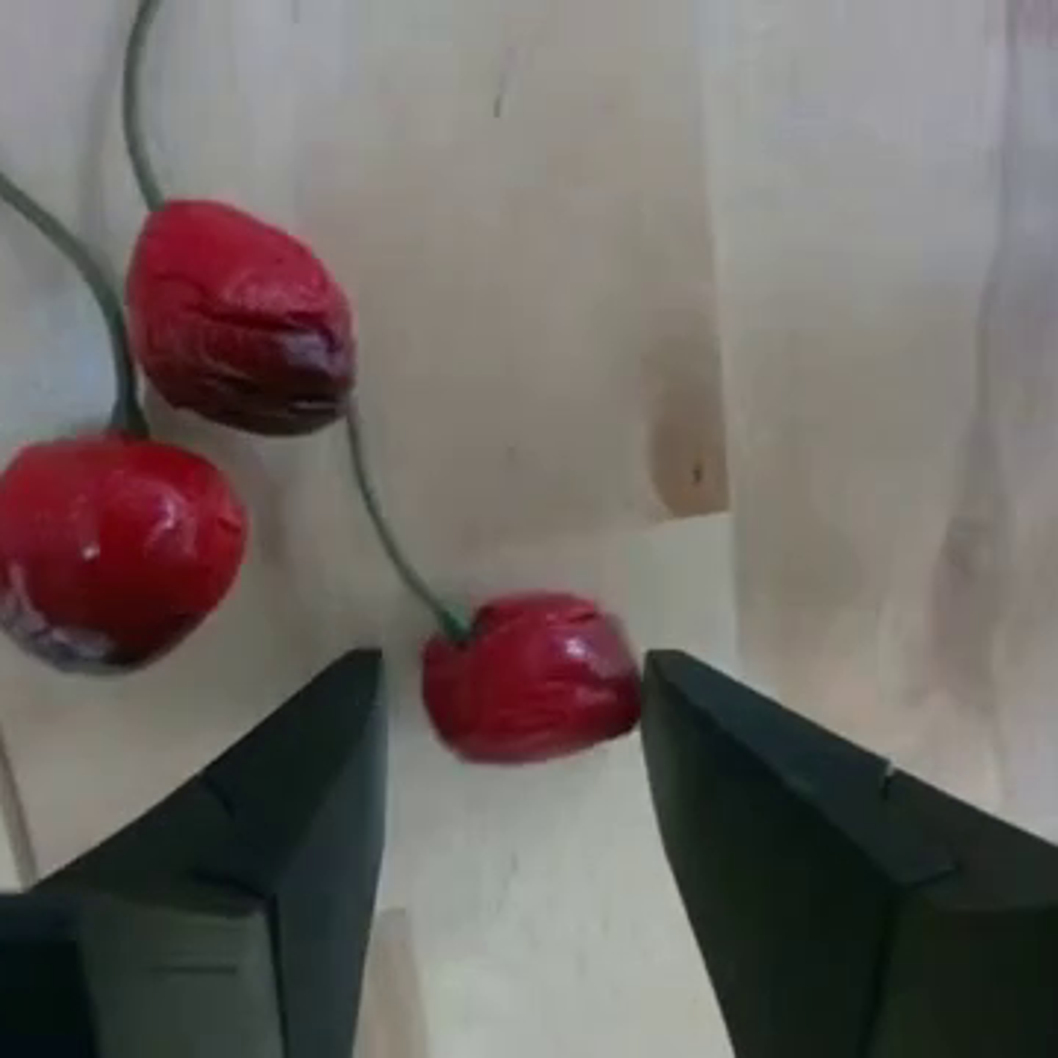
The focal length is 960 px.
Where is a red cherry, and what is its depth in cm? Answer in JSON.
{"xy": [110, 530], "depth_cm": 8.4}
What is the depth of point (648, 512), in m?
0.106
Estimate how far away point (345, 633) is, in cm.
10.5
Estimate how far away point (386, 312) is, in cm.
9.6
